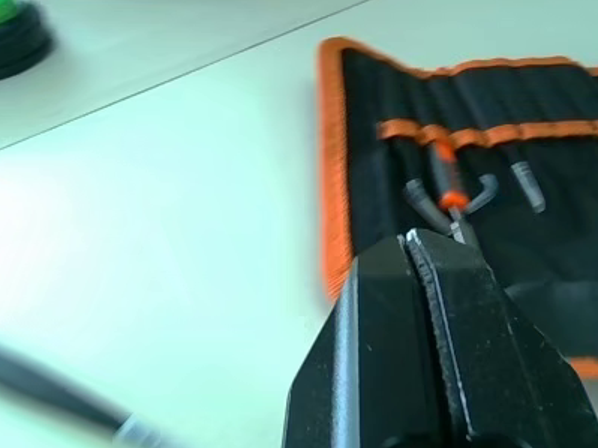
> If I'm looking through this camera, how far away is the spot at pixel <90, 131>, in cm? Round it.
Roughly 26 cm from the viewpoint.
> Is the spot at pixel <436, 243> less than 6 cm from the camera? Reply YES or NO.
NO
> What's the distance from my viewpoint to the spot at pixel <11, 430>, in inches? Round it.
6 in.
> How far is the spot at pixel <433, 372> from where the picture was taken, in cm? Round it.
6 cm or so.
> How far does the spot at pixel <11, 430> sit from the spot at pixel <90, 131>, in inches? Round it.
About 6 in.
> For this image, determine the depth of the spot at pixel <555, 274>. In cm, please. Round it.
18 cm.
